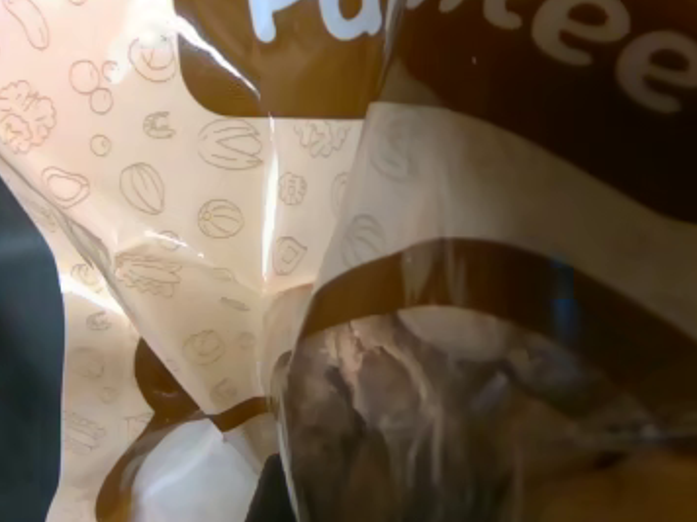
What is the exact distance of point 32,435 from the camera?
0.356 meters

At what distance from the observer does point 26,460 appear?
1.155 ft

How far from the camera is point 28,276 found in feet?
1.261

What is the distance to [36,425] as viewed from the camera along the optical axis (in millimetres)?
357

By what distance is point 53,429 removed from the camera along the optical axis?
35.5 cm

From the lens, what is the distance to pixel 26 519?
34.2cm
